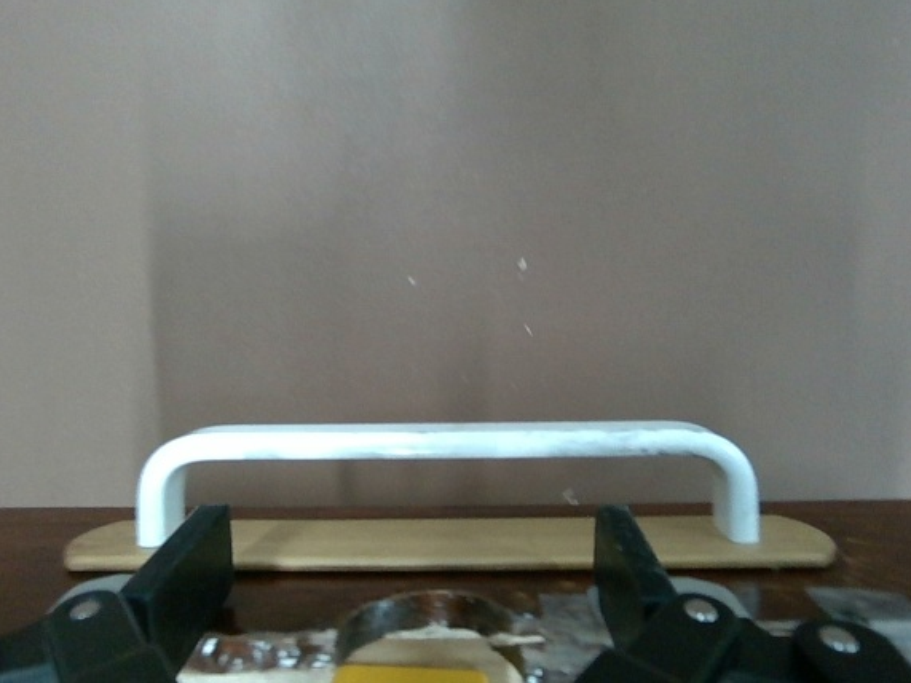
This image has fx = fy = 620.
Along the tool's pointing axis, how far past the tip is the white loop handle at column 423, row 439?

Something like 13 mm.

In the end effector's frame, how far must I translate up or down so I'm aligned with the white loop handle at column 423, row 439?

Move the gripper 24 mm up.

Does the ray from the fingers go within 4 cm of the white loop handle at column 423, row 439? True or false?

true

